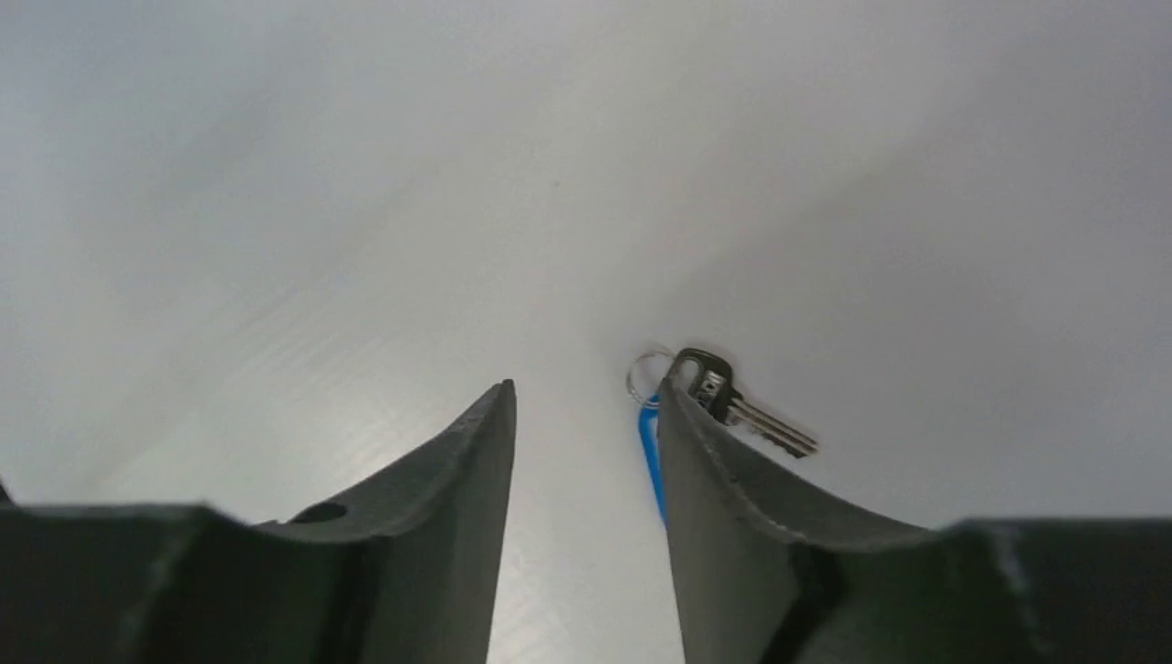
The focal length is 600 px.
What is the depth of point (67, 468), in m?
0.221
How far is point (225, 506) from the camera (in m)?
0.212
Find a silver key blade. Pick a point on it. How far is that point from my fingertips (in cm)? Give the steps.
Where the fingertips would meet: pixel (584, 399), depth: about 14.9 cm
Silver key blade: pixel (782, 435), depth: about 19.3 cm
Ahead = object depth - fingertip depth = 19.3 - 14.9 = 4.4 cm
Right of the fingertips: about 6.4 cm
Down from the fingertips: about 1.6 cm
Total distance = sqrt(ahead^2 + right^2 + down^2) = sqrt(4.4^2 + 6.4^2 + 1.6^2) = 7.9 cm
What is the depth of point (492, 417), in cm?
11.8
